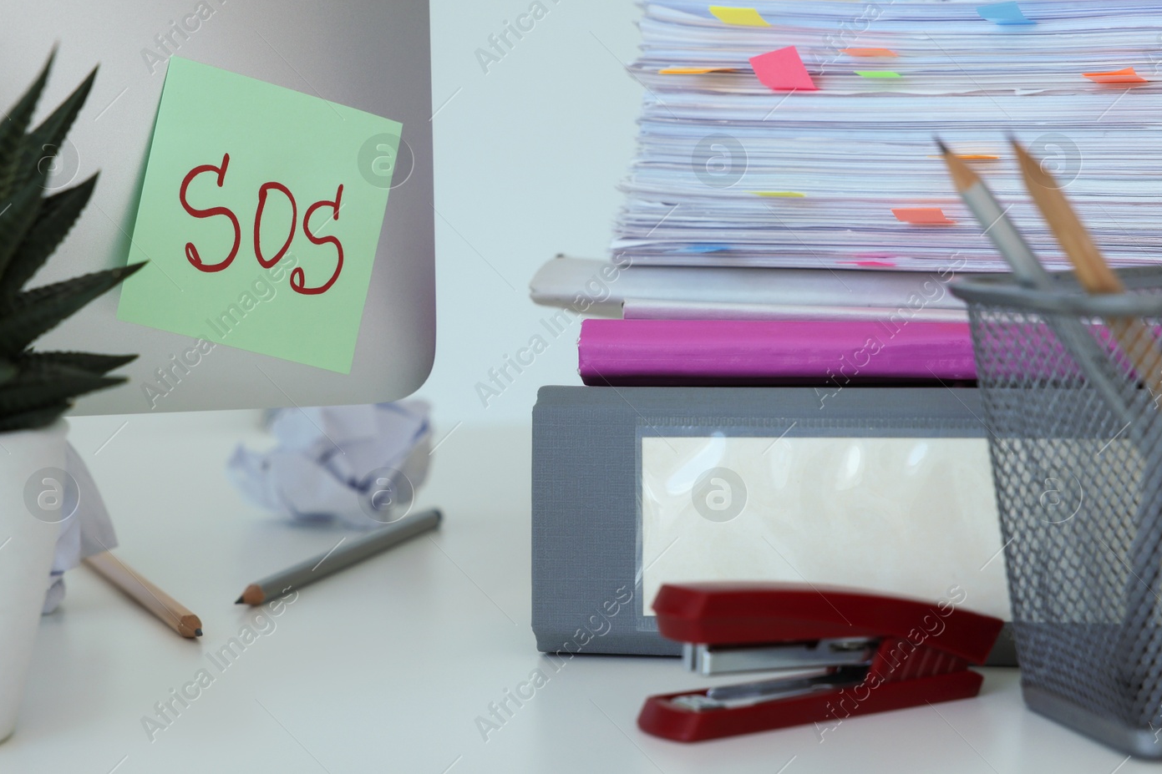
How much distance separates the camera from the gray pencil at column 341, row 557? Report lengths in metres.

0.640 metres.

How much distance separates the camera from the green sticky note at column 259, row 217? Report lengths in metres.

0.543 metres.

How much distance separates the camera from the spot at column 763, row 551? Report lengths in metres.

0.522 metres.

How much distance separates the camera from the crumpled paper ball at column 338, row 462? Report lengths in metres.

0.722 metres.

